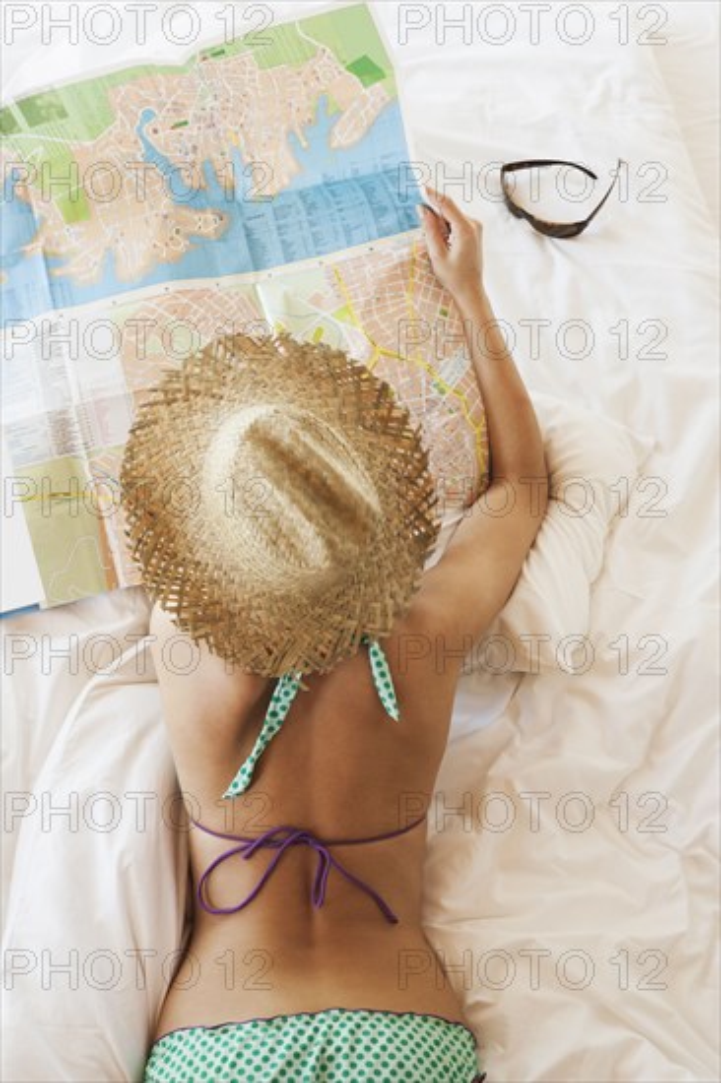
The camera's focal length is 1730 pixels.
Can you tell how far the purple string tie is from the camera?
a. 0.98 meters
b. 2.00 meters
Answer:
b
What's the depth to the sunglasses?
a. 1.77 meters
b. 2.58 meters
Answer:
b
Depth of the straw hat from the viewer?
a. 0.70 meters
b. 0.45 meters
c. 1.70 meters
d. 1.09 meters
Answer:
c
need distance the spot at pixel (645, 483) to the sunglasses at (540, 221)
a. 0.28 meters
b. 0.71 meters
c. 1.14 meters
d. 0.45 meters
Answer:
d
